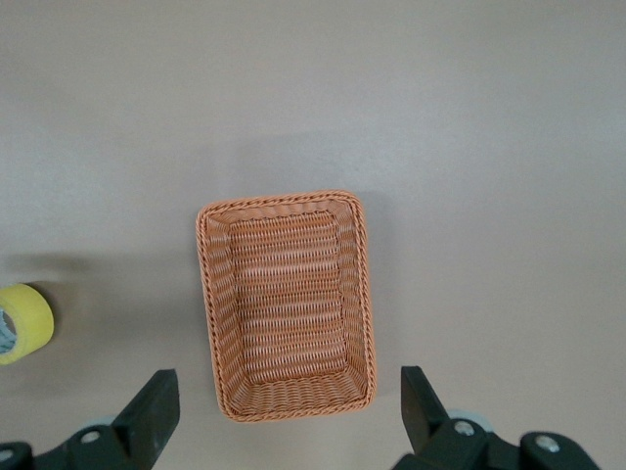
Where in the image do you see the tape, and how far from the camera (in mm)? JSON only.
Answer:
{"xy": [24, 324], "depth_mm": 546}

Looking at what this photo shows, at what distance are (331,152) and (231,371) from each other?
1.250 ft

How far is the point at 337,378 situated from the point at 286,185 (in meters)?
0.33

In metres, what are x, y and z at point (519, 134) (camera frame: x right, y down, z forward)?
(0.328, -0.163, 0.603)

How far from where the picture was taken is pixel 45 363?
625 millimetres

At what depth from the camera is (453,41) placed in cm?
58.5

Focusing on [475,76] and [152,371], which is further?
[152,371]

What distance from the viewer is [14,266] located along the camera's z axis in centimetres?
60.7

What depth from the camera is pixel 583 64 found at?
0.59m

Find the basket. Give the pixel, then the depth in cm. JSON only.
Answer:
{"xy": [286, 305], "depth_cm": 61.9}

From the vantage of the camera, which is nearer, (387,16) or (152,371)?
(387,16)

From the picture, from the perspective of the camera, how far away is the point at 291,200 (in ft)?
1.79

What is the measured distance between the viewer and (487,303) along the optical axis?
2.069 ft

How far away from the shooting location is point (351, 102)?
0.59 metres

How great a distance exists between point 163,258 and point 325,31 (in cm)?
43.7

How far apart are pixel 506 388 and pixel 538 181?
0.35 metres

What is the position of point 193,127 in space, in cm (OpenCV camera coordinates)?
(-19.1, -17.0, 58.9)

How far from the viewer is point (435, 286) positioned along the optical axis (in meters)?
0.62
